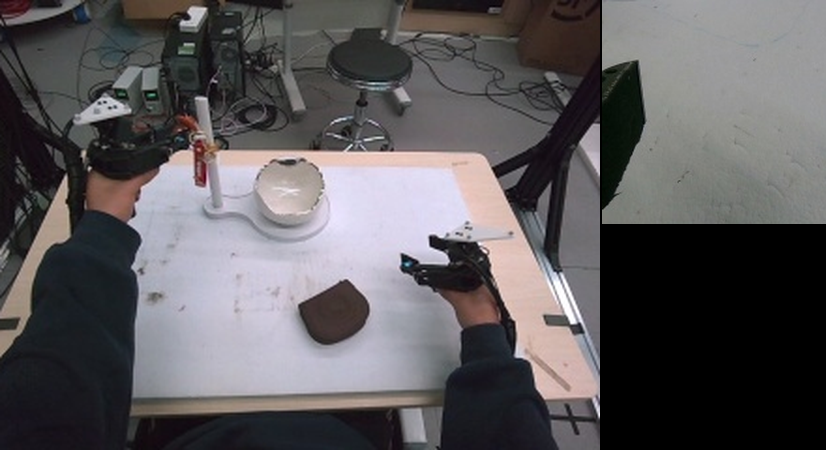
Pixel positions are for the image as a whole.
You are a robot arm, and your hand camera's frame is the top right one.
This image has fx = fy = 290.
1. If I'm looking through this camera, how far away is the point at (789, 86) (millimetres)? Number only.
187
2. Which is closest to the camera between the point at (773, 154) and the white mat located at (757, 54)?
point at (773, 154)
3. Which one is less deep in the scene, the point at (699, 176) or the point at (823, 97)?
point at (699, 176)
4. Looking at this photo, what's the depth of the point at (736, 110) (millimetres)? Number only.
179
